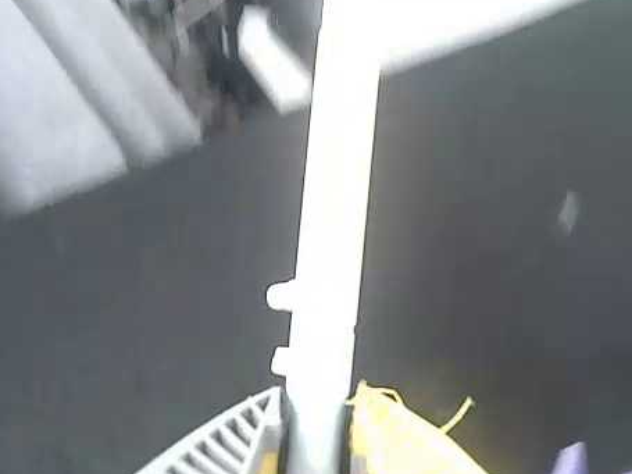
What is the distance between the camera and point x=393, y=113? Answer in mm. The camera is 458 mm from point x=393, y=113.
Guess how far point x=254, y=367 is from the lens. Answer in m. 0.363 m from the camera.
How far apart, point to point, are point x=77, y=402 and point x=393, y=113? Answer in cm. Looks like 28.2 cm.
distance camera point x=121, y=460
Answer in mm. 339 mm.
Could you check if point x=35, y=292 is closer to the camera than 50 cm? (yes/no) yes
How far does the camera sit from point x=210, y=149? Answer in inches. Point x=210, y=149 sits about 17.5 in away.
